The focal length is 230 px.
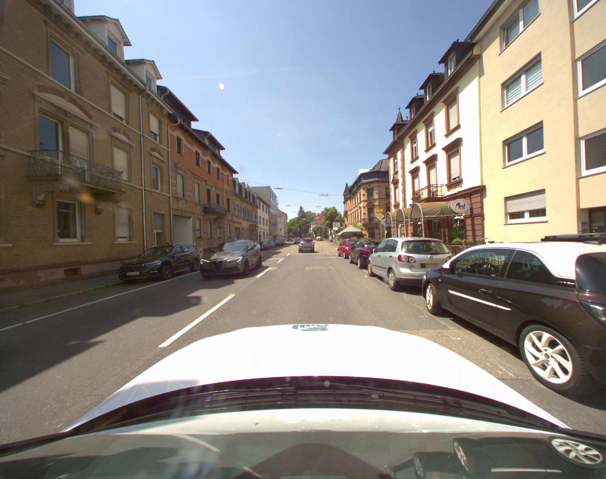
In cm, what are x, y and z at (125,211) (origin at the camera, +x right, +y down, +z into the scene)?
(-1029, -151, 1284)

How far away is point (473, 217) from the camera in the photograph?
517 inches

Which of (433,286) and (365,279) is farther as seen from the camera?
(365,279)

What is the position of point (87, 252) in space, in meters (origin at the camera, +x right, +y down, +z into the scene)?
(-10.10, 0.63, 10.41)

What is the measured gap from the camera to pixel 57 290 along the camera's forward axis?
8083mm

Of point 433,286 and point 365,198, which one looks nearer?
point 433,286

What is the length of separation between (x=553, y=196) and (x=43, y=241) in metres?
19.8

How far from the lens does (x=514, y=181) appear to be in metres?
10.5

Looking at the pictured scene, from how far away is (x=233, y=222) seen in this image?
1206 inches

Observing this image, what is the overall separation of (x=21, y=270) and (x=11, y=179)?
3.15 meters

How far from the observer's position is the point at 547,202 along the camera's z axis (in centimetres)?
903

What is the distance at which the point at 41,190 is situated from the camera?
8.43 m

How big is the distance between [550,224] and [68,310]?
1614 centimetres

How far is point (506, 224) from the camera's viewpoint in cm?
1100

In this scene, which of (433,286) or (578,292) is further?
(433,286)

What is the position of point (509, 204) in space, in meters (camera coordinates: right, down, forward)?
(9.72, -1.61, 10.92)

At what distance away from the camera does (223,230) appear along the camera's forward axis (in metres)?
27.2

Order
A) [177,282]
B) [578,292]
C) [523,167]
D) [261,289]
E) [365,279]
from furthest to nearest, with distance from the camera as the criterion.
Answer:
1. [523,167]
2. [177,282]
3. [365,279]
4. [261,289]
5. [578,292]

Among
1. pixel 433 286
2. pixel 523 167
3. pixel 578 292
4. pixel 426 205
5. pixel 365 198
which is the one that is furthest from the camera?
pixel 365 198

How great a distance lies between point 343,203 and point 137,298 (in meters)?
61.6

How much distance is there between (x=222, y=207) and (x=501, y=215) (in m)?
22.6

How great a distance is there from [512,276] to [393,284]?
379 centimetres

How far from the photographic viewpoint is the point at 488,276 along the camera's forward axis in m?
3.29
